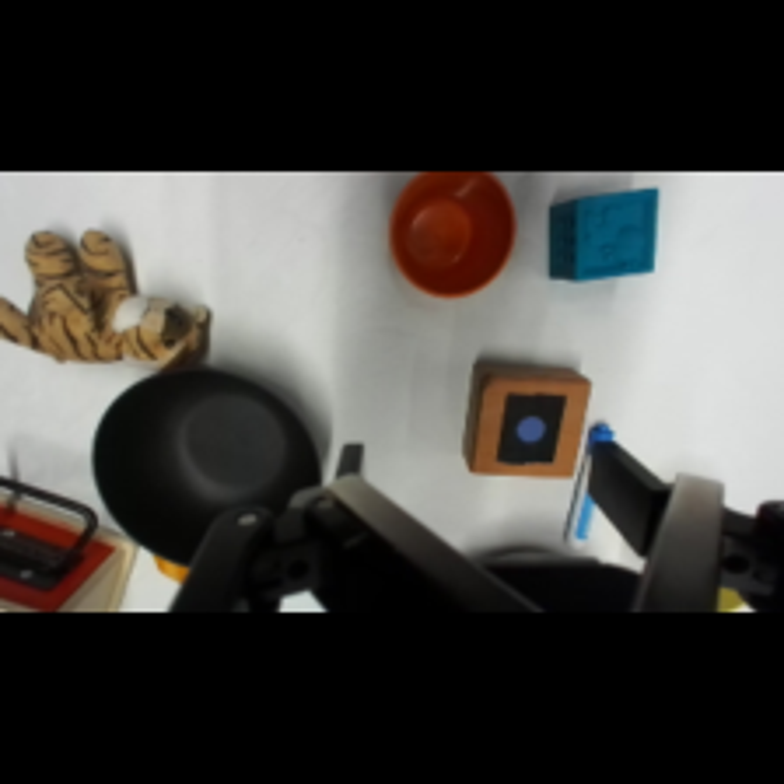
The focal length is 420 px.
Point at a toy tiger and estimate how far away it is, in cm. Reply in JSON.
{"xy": [96, 313], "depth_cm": 30.3}
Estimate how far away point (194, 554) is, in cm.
36.2
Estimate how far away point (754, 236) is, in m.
0.344
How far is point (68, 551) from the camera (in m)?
0.383
